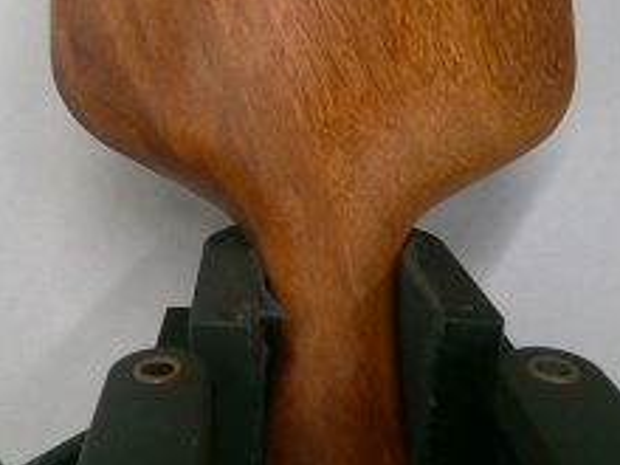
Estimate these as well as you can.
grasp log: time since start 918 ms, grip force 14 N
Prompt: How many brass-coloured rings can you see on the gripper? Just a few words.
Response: Two rings

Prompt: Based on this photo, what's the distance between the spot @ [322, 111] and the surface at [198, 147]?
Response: ~1.6 cm

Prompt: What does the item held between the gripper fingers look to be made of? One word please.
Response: Wood

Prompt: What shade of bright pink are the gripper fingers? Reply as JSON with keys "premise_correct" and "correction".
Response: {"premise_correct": false, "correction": "The gripper fingers are black or very dark, not bright pink."}

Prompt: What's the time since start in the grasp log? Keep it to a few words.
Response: 918 ms

